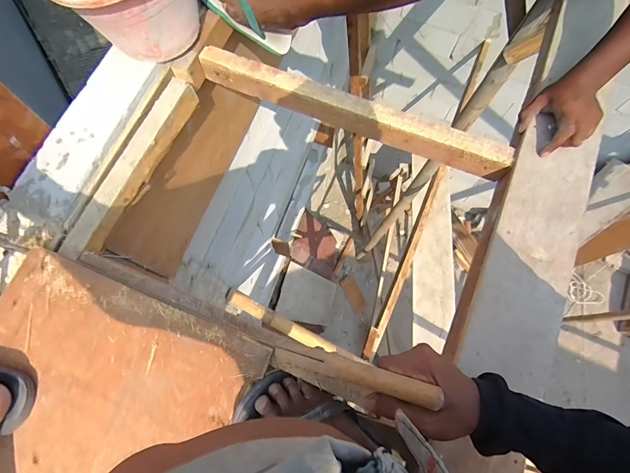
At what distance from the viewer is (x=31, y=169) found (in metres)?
0.547

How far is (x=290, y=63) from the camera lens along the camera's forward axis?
1390mm

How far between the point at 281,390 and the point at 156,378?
0.170 m

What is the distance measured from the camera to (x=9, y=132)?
0.513 m

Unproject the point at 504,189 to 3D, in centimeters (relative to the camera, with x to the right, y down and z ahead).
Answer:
(31.9, -7.9, 55.2)

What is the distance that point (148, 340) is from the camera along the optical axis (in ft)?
1.506

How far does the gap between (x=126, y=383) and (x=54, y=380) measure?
0.097 meters

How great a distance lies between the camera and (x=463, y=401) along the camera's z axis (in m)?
0.322

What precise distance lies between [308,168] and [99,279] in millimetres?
2439

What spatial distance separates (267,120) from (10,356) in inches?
41.05

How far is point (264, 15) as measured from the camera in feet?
2.342

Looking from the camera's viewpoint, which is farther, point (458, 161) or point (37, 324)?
point (458, 161)

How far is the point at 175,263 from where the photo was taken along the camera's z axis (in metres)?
0.913

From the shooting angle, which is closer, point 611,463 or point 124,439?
point 611,463

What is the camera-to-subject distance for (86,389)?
43.8cm

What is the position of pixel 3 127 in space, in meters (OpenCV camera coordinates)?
(-0.477, -0.167, 0.503)

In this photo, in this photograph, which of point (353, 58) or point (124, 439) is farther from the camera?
point (353, 58)

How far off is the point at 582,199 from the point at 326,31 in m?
1.927

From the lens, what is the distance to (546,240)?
510 mm

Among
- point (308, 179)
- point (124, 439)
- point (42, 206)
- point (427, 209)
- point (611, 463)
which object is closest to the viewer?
point (611, 463)

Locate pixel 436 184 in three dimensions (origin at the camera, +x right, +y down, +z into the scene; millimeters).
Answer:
(707, -306, 1917)

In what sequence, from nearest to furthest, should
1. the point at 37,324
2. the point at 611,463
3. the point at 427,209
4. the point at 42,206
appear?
the point at 611,463, the point at 37,324, the point at 42,206, the point at 427,209

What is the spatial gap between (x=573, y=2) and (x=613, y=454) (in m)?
0.806
